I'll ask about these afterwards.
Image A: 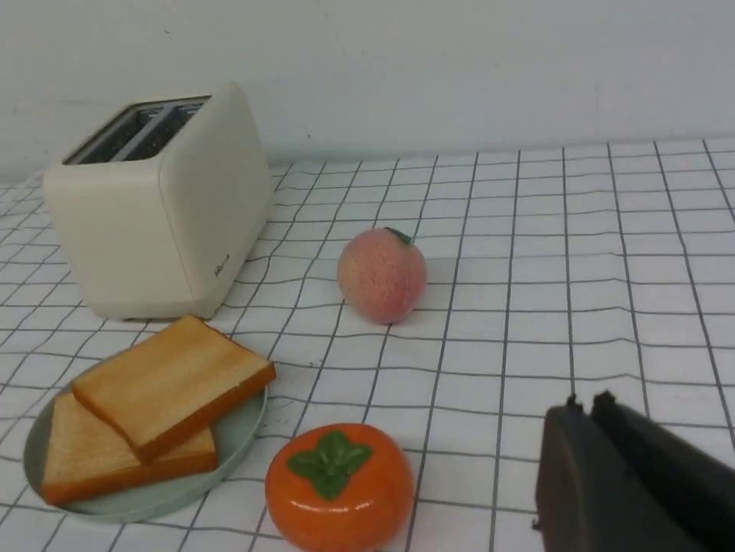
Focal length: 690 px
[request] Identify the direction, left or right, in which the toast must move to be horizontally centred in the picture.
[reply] right
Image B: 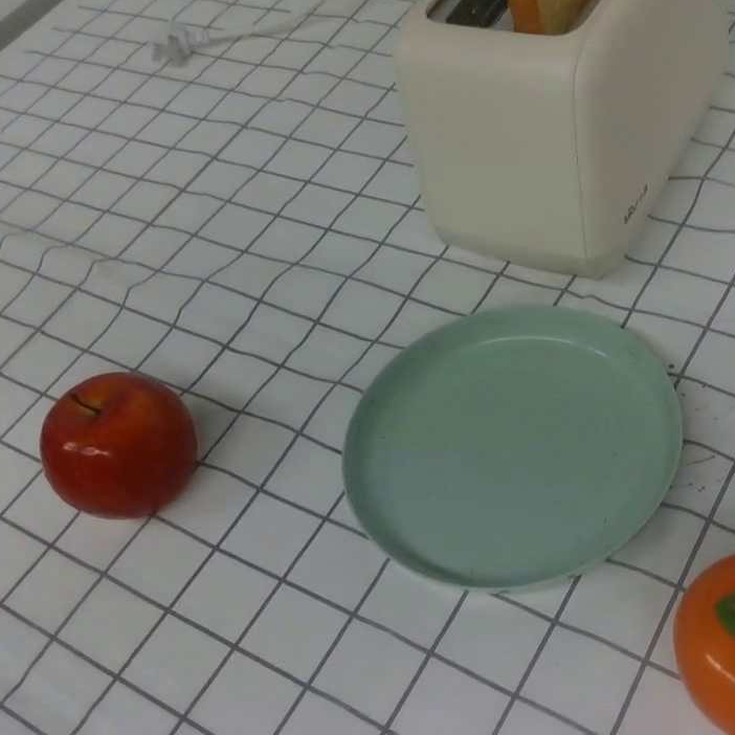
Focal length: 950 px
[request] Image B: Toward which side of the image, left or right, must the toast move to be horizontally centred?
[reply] left
